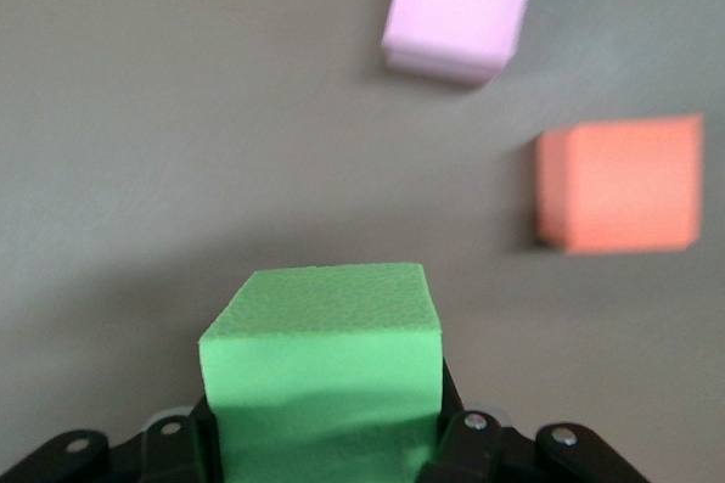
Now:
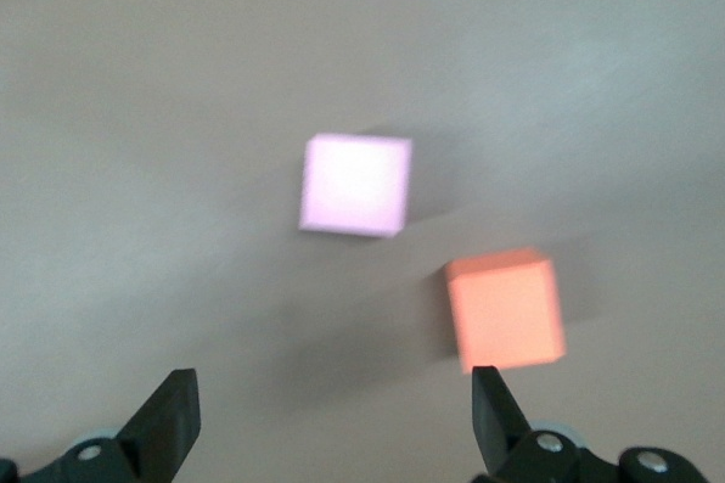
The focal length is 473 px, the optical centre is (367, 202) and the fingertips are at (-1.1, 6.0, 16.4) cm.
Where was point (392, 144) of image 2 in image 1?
out of view
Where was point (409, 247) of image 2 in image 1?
[499, 111]
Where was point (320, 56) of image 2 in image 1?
out of view
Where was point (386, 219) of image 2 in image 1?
[496, 40]
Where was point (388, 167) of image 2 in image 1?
out of view
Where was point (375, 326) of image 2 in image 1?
[442, 206]
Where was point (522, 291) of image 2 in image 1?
[660, 149]
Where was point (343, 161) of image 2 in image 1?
out of view
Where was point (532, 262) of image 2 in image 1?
[678, 115]
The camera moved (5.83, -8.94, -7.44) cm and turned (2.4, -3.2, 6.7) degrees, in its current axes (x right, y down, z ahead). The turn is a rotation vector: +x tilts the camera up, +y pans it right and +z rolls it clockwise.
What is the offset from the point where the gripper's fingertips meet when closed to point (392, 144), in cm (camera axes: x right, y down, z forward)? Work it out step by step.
Match in image 1: out of view, so can't triangulate
Depth ≈ 29.8 cm
Right of the camera = (x − centre x) × depth / focal length = (392 − 367) × 29.8 / 473 = 1.6 cm
Down from the camera = (y − centre y) × depth / focal length = (144 − 202) × 29.8 / 473 = -3.7 cm
Offset = (right, down, depth) − fingertips = (1.6, -3.7, 29.8) − (-1.1, 6.0, 16.4) = (2.7, -9.7, 13.4) cm
Would closing now pinch that exact spot? no
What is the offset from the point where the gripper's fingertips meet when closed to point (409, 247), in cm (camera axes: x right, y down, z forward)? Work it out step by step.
Match in image 1: (499, 111)
Lens distortion: small
Without the rotation = (499, 111) rotated by (-2.4, 3.2, -6.7) degrees = (516, 114)
Shift in y = 114 − 247 = -133 px
Pixels from centre = 114 − 202 = -88 px
Depth = (focal length × move down − pixels from centre × move ahead) / shift = (473 × (-8.94) − (-88) × (-7.44)) / (-133) = (-4228.62 − 654.72) / (-133) = -4883.34 / (-133) = 36.7 cm
Right of the camera = (x − centre x) × depth / focal length = (409 − 367) × 36.7 / 473 = 3.3 cm
Down from the camera = (y − centre y) × depth / focal length = (247 − 202) × 36.7 / 473 = 3.5 cm
Offset = (right, down, depth) − fingertips = (3.3, 3.5, 36.7) − (-1.1, 6.0, 16.4) = (4.4, -2.5, 20.3) cm
Would closing now pinch that exact spot? no
